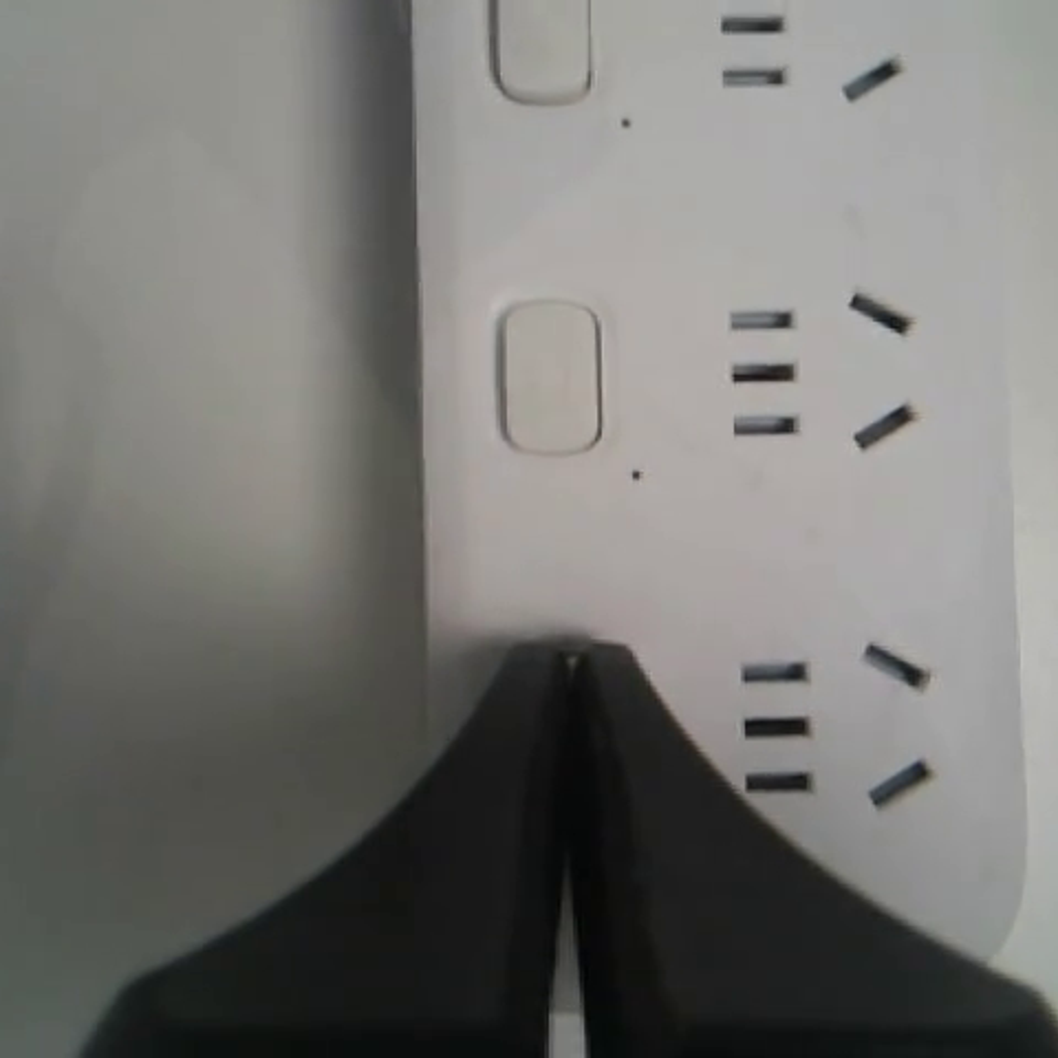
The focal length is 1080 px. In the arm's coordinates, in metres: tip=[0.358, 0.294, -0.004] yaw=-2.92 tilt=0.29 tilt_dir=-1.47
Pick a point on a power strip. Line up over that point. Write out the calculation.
Power strip: pixel (732, 532)
Where the gripper would land: (553, 715)
Offset right in the picture: about 0.020 m
Offset up in the picture: about 0.027 m
Picture right, in the arm's axes = (cos(yaw), sin(yaw)) = (cos(-2.92), sin(-2.92)) = (-0.976, -0.220)
Picture up, in the arm's axes = (-sin(yaw), cos(yaw)) = (0.220, -0.976)
Move = offset right * picture right + offset up * picture up = 0.020 * (-0.976, -0.220) + 0.027 * (0.220, -0.976) = (-0.014, -0.031) m
Target = tip + move = (0.358, 0.294) + (-0.014, -0.031) = (0.344, 0.263) m
Distance to move = sqrt((-0.014)^2 + (-0.031)^2) = 0.034 m
Lined up before moving (within 0.02 m)? 0.034 >= 0.02, so no
